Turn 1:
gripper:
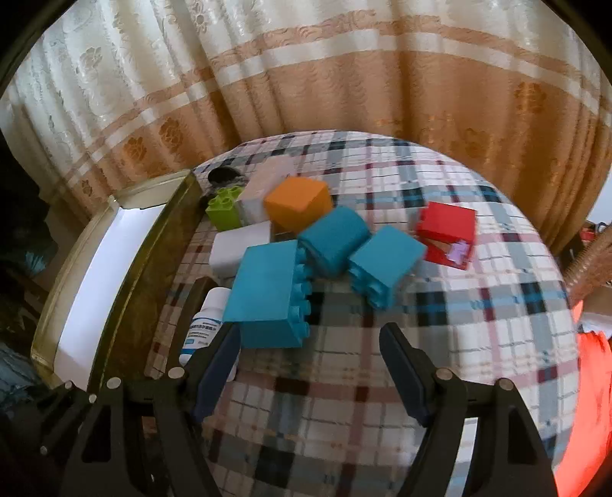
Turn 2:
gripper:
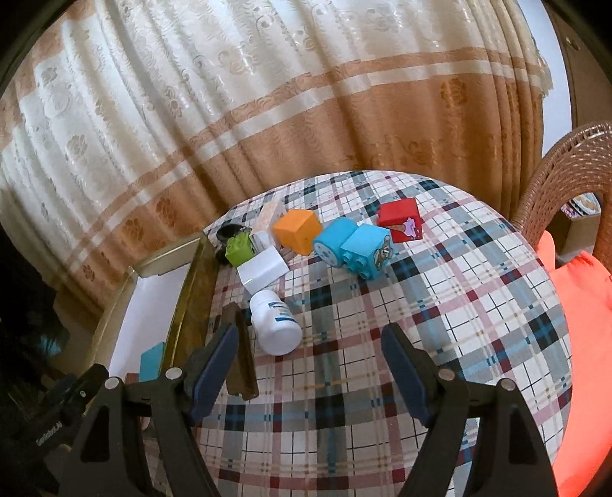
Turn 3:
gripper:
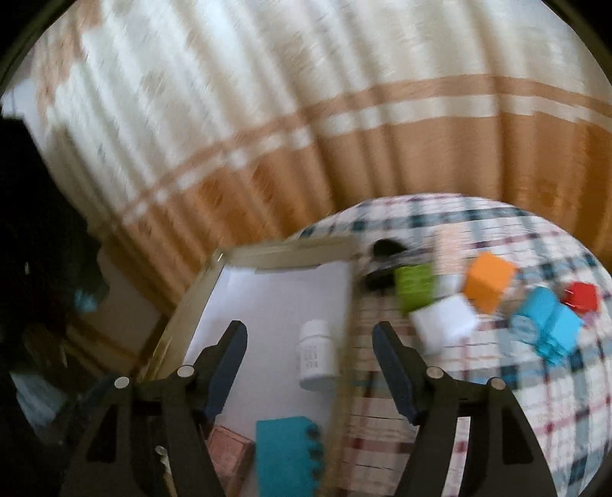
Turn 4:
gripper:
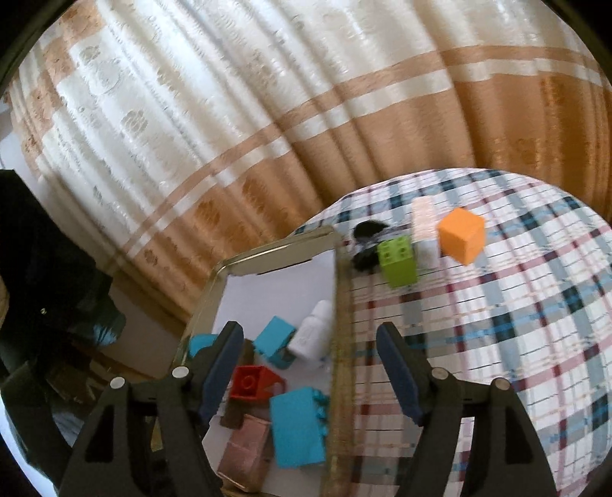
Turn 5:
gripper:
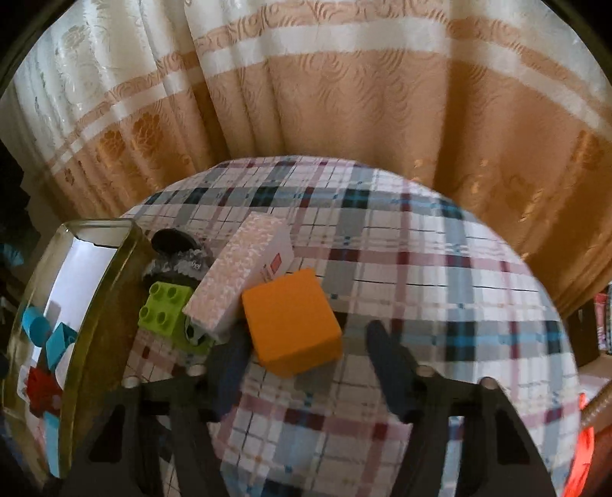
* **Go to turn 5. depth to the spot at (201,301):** 10.9 centimeters
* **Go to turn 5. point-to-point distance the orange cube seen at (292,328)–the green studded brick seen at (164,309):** 7.5 centimeters
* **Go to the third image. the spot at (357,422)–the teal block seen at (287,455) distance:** 6.5 centimeters
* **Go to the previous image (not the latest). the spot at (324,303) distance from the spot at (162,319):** 126.8 centimeters
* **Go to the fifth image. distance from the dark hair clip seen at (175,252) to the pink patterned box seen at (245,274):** 7.1 centimeters
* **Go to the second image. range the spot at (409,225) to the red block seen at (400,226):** 0.9 centimeters
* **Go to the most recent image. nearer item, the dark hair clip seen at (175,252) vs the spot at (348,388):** the spot at (348,388)
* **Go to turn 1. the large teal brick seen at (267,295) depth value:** 12.5 centimeters
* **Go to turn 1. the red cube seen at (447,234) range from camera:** 12.9 centimeters
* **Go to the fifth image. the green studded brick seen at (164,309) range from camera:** 11.3 centimeters
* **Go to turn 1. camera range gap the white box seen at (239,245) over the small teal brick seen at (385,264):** 5.2 centimeters
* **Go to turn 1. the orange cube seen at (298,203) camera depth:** 16.9 centimeters
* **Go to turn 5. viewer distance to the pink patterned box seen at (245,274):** 11.6 centimeters
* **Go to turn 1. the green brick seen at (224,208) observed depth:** 19.4 centimeters
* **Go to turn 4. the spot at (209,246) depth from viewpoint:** 62.0 centimeters
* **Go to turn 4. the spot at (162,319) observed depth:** 111.9 centimeters
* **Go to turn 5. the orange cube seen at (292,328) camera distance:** 9.8 centimeters
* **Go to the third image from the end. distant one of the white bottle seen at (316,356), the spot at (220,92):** the spot at (220,92)
